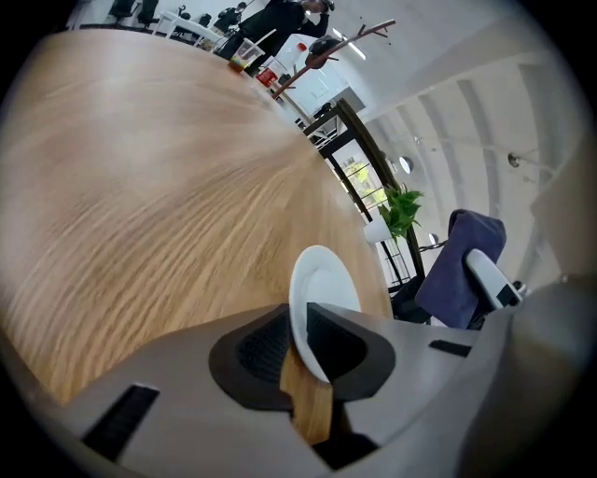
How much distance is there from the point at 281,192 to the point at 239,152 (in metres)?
0.073

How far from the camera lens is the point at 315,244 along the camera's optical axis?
7.67 inches

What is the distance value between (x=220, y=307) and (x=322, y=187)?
13.52 inches

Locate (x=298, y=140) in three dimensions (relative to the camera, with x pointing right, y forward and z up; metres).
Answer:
(0.000, 0.397, 0.302)

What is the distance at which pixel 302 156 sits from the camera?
0.348m

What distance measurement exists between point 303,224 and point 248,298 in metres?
0.126

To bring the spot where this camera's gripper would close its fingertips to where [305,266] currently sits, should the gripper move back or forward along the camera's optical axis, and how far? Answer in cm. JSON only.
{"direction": "forward", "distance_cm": 3.9}

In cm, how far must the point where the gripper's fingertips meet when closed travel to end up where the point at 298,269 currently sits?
3.3

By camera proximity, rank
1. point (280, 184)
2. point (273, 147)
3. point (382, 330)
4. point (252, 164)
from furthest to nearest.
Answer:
point (273, 147)
point (280, 184)
point (252, 164)
point (382, 330)

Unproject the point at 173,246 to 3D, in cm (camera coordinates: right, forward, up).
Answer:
(-7.1, 6.6, -0.6)

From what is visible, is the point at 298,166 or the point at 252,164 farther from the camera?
the point at 298,166

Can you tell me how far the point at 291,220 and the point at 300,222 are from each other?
0.066ft

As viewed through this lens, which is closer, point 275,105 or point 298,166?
point 298,166

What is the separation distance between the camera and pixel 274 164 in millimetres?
204

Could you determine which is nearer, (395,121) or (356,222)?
(356,222)

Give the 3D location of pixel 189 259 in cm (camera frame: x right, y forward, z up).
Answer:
(-6.4, 7.1, -1.4)

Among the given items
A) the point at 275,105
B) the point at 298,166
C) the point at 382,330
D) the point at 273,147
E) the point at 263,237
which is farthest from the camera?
the point at 275,105

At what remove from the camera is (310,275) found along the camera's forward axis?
15.0 cm

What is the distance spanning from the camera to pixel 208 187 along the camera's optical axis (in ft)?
0.327

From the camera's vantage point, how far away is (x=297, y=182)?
239mm

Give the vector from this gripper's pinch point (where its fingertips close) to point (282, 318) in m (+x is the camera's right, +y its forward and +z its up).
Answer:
(-0.019, -0.022, -0.003)

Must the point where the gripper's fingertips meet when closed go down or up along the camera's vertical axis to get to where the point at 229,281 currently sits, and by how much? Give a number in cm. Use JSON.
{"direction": "up", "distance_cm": 2.3}

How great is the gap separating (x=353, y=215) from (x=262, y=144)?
1.405 feet

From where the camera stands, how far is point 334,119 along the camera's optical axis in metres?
0.611

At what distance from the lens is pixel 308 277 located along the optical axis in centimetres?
14.8

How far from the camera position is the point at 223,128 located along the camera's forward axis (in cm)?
14.2
